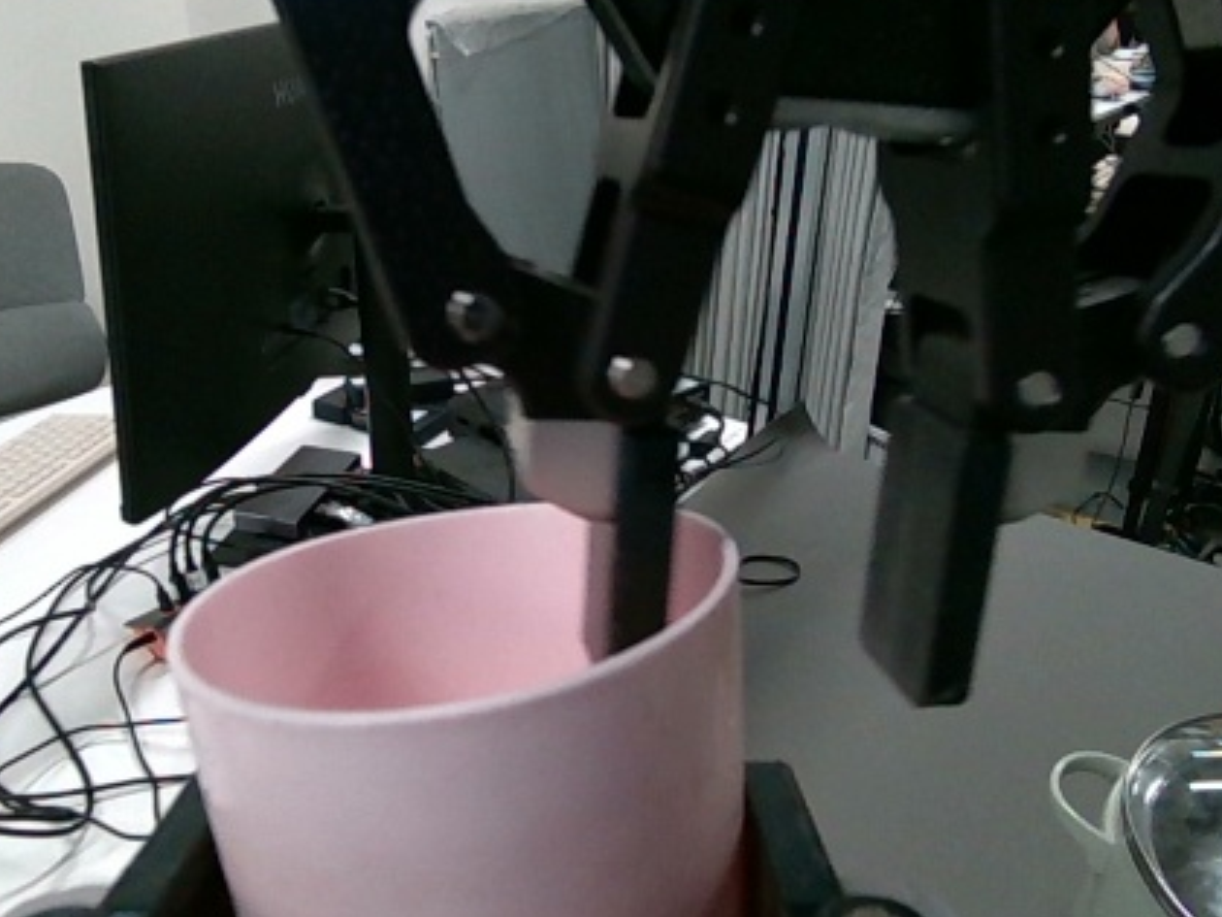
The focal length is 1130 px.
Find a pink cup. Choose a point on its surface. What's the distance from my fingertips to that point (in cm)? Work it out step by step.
Where the fingertips would meet: at (500, 861), depth ≈ 16.4 cm
Pink cup: at (481, 828), depth ≈ 11.1 cm
Ahead = object depth - fingertip depth = 11.1 - 16.4 = -5.3 cm
Right of the fingertips ≈ 0.2 cm
Down from the fingertips ≈ -2.4 cm
Total distance = sqrt(ahead^2 + right^2 + down^2) = sqrt((-5.3)^2 + 0.2^2 + (-2.4)^2) = 5.8 cm
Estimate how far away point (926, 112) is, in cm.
13.1
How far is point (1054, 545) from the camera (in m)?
1.10
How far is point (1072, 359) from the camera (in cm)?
13.9
